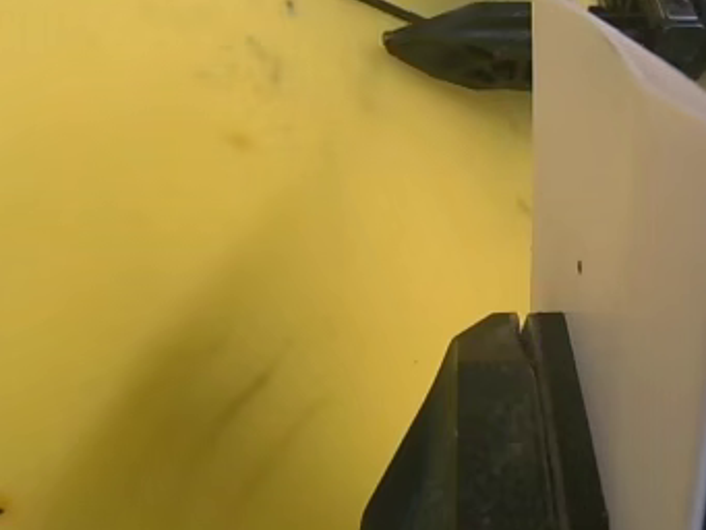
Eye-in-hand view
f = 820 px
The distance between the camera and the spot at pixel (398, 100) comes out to 24 cm.
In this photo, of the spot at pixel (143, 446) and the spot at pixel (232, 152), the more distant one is the spot at pixel (232, 152).
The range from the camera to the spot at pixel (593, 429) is 7 cm.
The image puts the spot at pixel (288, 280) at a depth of 18 cm.
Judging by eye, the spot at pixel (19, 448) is 13 cm from the camera.
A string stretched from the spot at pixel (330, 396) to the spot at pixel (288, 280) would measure 3 cm.
